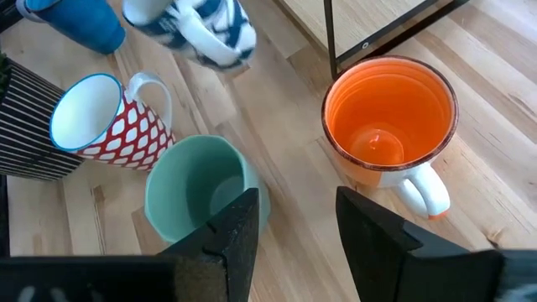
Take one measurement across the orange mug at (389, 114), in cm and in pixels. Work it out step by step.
True size: about 9.4 cm
Opposite edges: (383, 186), (394, 55)
Size in the image = sqrt((394 - 383)^2 + (186 - 55)^2) = 131 px
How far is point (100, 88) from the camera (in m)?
0.28
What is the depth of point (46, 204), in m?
0.37
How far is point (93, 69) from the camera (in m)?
0.45
